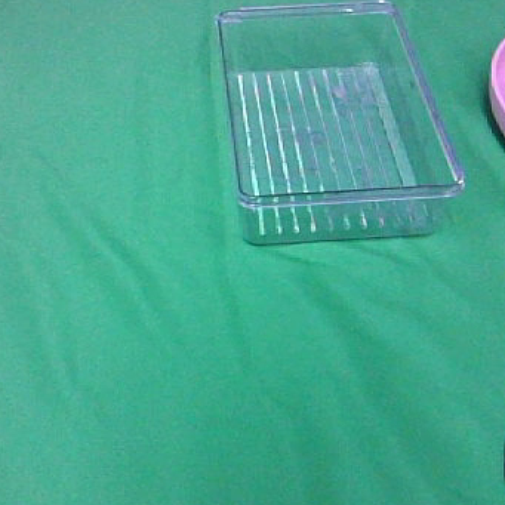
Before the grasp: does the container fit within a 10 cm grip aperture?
Nope.
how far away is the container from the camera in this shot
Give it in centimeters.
51.1 cm.
